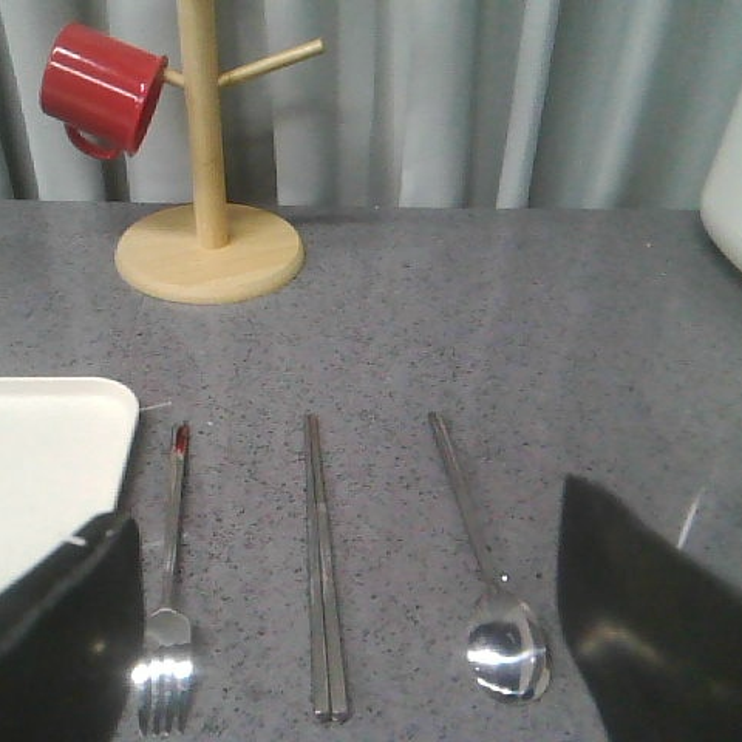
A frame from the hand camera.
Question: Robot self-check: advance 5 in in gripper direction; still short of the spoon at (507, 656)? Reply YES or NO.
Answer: YES

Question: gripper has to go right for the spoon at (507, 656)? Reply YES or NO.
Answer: YES

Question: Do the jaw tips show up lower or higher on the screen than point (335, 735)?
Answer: higher

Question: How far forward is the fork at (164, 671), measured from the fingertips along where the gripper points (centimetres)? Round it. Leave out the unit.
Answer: 16

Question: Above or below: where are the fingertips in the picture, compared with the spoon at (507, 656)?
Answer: above

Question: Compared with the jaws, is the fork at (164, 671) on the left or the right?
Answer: left

